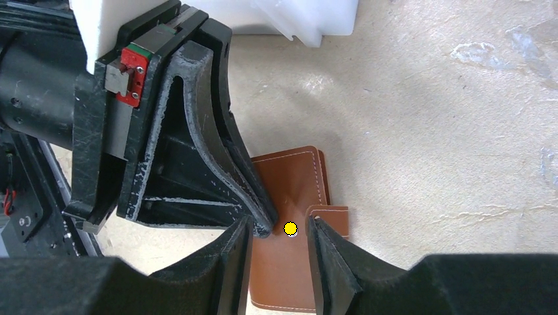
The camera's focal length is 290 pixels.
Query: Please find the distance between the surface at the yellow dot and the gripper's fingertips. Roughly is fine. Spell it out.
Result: Four centimetres.
